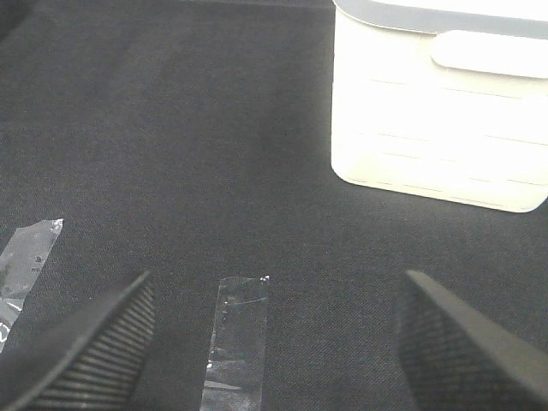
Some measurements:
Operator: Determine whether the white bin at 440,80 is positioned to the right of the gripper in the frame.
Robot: Yes
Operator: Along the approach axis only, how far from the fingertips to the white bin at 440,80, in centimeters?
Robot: About 22.1 cm along the axis.
